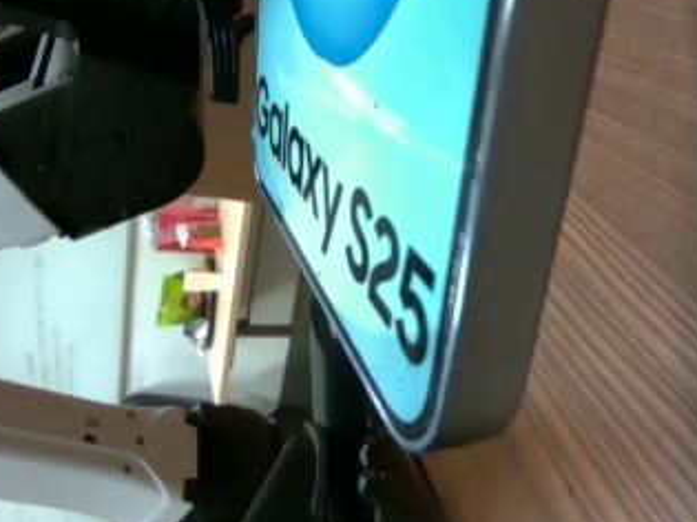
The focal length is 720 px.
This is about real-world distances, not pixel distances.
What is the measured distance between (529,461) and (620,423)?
78mm

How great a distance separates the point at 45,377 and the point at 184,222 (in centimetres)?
77.4

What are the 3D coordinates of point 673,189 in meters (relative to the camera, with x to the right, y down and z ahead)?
(0.124, -0.028, 0.271)

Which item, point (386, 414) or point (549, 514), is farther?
point (549, 514)

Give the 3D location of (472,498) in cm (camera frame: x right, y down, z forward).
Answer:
(7.1, 13.5, 42.2)

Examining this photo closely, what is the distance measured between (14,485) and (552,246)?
0.404 meters

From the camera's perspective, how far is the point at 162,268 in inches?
95.42

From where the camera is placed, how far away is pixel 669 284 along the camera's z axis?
0.891 ft

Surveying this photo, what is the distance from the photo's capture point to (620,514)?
11.70 inches

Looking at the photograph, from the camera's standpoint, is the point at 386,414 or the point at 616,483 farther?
the point at 616,483

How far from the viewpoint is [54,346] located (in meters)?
2.457

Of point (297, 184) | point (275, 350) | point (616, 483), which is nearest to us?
point (297, 184)

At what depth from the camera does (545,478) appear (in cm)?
35.1

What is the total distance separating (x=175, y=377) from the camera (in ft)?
8.537

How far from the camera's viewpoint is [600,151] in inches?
12.33

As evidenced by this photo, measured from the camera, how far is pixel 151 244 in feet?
7.526

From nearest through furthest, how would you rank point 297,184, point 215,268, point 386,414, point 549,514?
1. point 386,414
2. point 297,184
3. point 549,514
4. point 215,268

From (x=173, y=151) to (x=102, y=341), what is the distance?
2416 millimetres

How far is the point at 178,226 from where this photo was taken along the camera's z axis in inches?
89.05

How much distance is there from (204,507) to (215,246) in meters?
1.893

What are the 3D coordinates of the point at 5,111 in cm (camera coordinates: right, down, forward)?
(-10.3, -4.5, 21.2)

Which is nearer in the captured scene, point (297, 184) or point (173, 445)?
point (297, 184)

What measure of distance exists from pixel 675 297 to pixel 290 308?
2.171 meters
